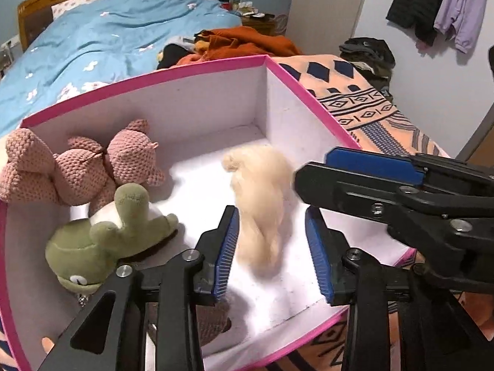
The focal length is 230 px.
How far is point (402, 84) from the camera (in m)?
1.344
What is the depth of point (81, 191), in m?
0.148
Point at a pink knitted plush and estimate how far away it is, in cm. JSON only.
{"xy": [82, 167], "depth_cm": 15.2}
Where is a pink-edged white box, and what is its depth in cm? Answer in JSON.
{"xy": [212, 100], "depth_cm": 25.3}
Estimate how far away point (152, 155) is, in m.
0.205
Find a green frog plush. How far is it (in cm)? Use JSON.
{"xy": [101, 237], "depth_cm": 12.6}
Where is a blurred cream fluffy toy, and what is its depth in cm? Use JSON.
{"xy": [260, 211], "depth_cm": 18.0}
